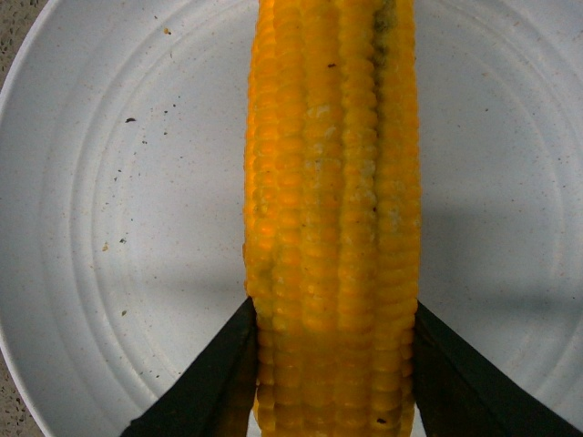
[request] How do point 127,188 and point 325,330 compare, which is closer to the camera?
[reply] point 325,330
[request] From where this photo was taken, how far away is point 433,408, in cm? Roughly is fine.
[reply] 8
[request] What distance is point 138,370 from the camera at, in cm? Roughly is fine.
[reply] 14
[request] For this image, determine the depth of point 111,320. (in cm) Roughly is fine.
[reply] 14
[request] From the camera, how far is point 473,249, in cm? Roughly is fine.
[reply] 12
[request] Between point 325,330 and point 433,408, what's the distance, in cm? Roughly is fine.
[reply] 3
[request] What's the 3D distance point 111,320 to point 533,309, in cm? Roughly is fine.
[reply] 15
